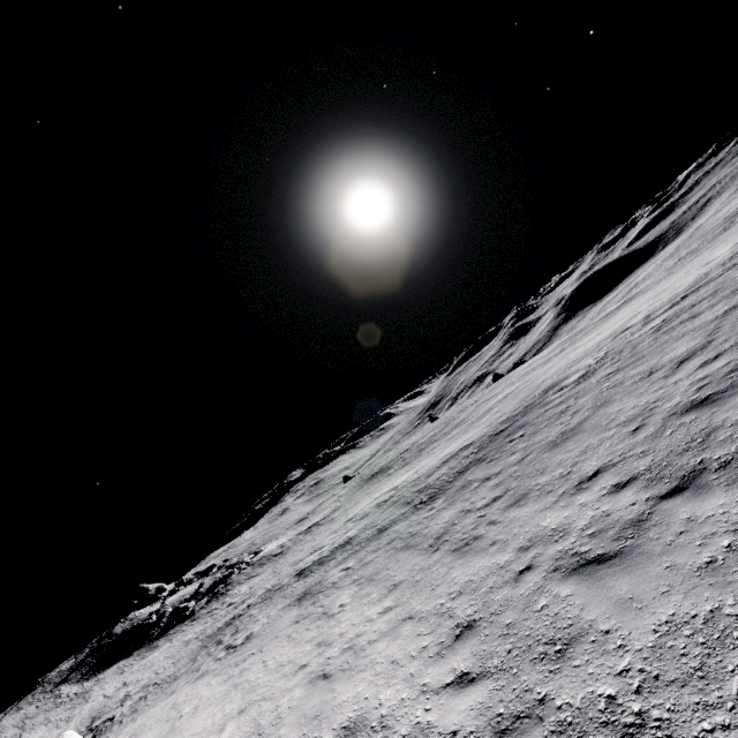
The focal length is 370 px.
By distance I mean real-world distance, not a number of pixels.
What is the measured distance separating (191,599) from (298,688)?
119ft

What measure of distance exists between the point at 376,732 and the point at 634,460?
616 cm

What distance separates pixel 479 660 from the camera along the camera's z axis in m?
5.19

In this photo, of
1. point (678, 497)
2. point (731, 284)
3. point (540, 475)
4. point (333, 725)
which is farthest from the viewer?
point (731, 284)

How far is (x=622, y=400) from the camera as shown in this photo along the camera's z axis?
32.6 feet

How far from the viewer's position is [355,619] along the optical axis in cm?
933

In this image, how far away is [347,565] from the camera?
15.1m

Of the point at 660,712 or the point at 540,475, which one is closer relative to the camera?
the point at 660,712

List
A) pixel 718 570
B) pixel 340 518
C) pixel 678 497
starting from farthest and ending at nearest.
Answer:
pixel 340 518
pixel 678 497
pixel 718 570

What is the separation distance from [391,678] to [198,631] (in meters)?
27.2

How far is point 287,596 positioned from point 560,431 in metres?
14.3

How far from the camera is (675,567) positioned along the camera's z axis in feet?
14.0

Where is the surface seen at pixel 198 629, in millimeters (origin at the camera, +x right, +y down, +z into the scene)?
(-12417, 18983, 26938)

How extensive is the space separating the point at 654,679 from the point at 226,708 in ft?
31.8

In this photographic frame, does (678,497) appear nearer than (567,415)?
Yes

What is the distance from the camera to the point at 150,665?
25.1 m

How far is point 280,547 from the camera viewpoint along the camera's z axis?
38625 millimetres

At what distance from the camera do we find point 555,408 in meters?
14.1

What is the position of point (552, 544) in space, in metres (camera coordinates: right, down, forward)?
(3.20, 3.06, 6.41)

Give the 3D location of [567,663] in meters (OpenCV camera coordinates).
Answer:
(2.24, 3.32, 4.16)

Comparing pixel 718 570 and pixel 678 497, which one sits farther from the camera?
pixel 678 497

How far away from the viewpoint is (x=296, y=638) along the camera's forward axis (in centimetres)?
1073

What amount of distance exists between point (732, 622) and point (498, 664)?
107 inches
